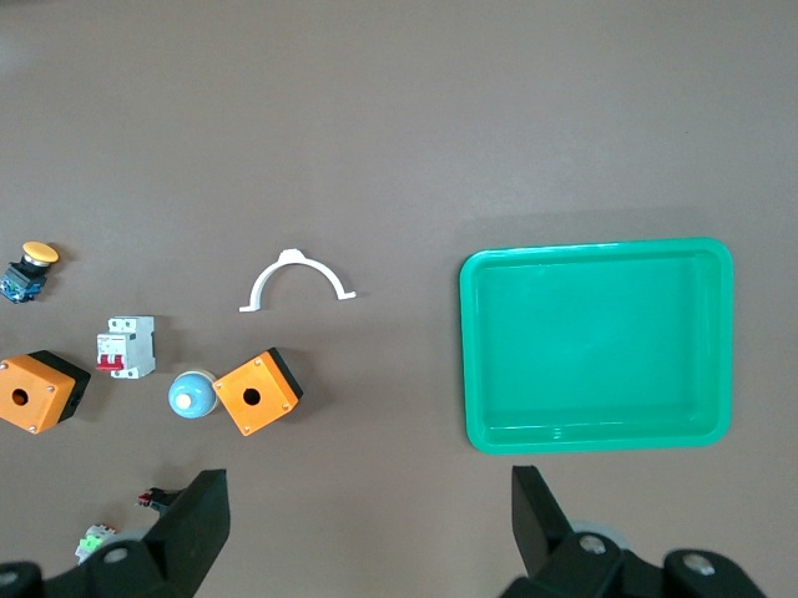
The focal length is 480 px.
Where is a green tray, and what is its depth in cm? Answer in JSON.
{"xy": [596, 345], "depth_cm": 62.7}
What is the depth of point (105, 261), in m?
0.643
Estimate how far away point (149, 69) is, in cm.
61.3
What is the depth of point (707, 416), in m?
0.614
